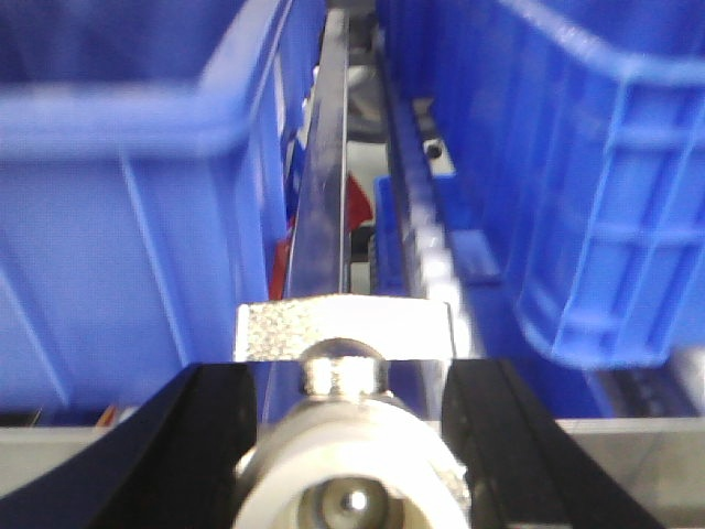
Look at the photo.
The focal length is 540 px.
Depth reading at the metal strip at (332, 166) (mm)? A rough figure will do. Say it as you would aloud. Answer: four hundred sixty-two millimetres
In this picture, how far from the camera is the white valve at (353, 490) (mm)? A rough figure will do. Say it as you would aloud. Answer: ninety-five millimetres
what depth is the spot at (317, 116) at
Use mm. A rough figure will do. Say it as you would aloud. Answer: five hundred fifty-three millimetres
